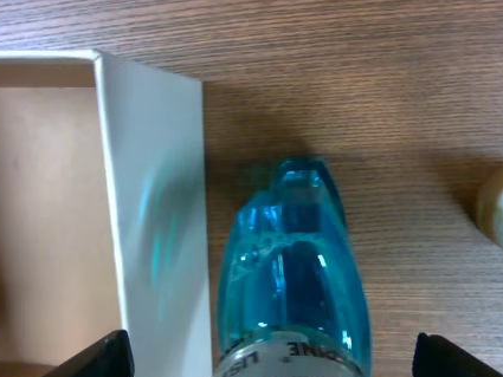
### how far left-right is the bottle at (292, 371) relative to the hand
0.2 cm to the right.

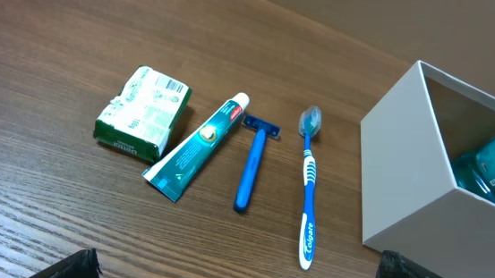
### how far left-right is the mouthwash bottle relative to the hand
27.9 cm to the right.

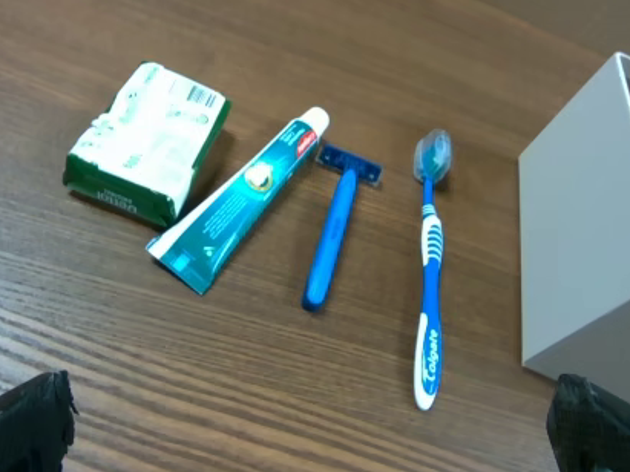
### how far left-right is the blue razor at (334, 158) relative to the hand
1.3 cm to the right.

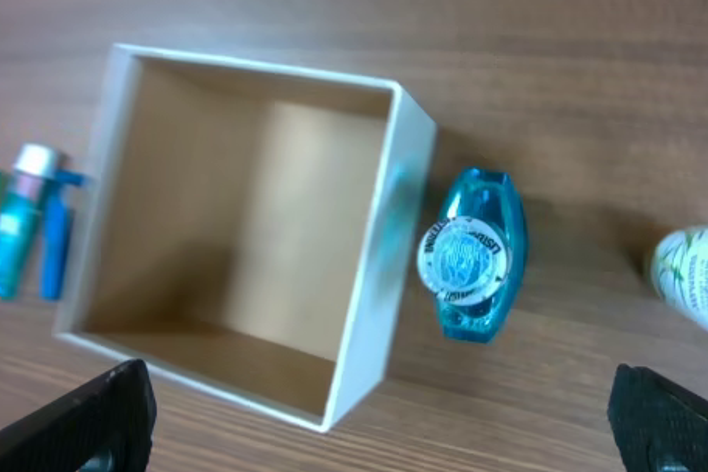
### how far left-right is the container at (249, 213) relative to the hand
11.5 cm to the left.

